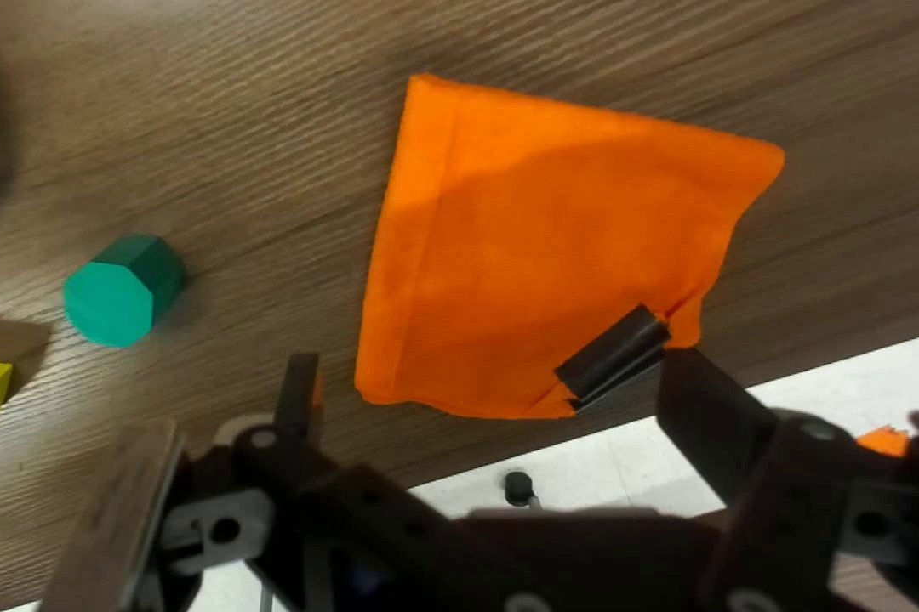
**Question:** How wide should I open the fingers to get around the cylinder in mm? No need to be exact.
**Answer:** 36 mm

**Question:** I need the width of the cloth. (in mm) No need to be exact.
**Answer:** 163 mm

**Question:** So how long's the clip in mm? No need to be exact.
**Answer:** 56 mm

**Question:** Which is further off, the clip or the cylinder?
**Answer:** the clip

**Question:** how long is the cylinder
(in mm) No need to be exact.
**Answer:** 57 mm

